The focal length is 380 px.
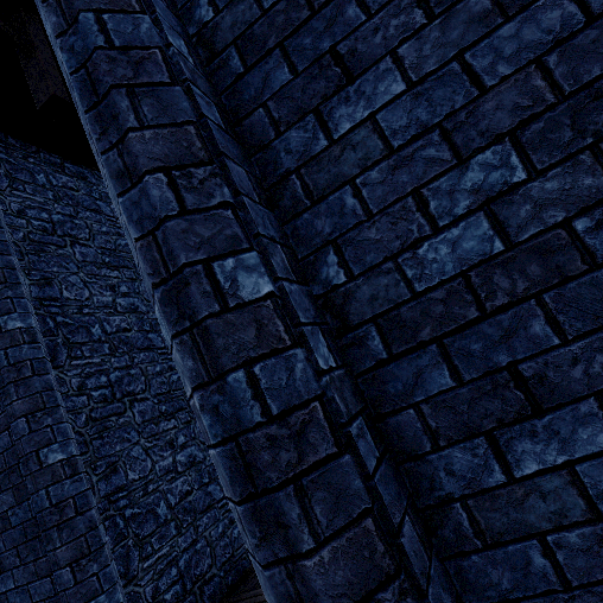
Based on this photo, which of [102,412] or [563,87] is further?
[102,412]

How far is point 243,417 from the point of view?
3.75ft

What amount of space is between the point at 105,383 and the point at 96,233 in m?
3.63

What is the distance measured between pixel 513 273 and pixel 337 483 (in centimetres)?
96

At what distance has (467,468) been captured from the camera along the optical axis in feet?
4.58

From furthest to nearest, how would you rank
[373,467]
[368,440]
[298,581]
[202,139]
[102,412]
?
[102,412] > [202,139] > [368,440] > [373,467] > [298,581]

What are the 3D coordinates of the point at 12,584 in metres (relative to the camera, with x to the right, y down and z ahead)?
(-2.96, 2.90, 3.78)

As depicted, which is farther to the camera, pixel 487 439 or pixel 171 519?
pixel 171 519

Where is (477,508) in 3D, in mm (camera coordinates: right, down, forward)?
(651, 766, 1373)

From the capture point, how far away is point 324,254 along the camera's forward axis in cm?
165

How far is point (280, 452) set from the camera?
1.12 m

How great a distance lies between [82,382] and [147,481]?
2.06m

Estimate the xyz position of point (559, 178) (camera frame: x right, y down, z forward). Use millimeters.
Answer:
(898, -425, 1339)

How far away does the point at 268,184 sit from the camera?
5.82 feet

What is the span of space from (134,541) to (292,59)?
686cm

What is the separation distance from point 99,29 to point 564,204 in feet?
6.01

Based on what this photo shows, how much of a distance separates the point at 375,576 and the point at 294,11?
2234 millimetres

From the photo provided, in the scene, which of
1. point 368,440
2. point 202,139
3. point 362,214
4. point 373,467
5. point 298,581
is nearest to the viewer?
point 298,581

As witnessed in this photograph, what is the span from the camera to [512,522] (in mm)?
1329

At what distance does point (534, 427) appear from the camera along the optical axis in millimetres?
1321

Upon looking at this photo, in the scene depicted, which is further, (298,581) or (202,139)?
(202,139)

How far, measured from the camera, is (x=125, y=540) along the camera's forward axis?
18.8 ft

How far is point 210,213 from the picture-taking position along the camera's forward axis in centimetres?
135
